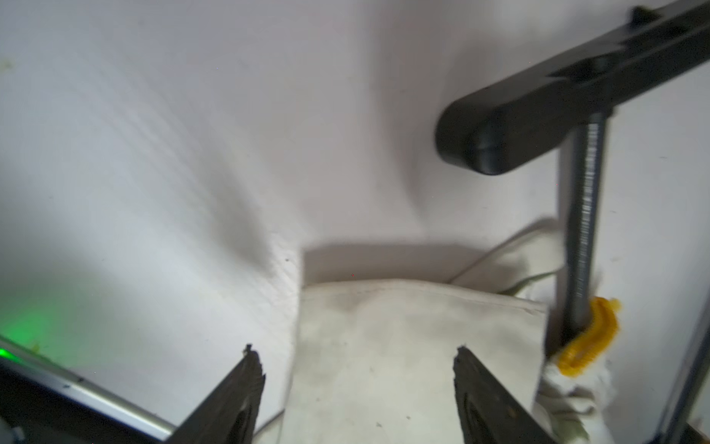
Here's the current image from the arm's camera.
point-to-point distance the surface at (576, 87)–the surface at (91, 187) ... 0.182 meters
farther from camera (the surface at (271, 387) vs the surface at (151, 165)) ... the surface at (271, 387)
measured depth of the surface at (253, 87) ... 0.091 meters
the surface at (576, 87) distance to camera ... 0.097 meters
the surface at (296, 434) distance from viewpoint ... 0.150 meters
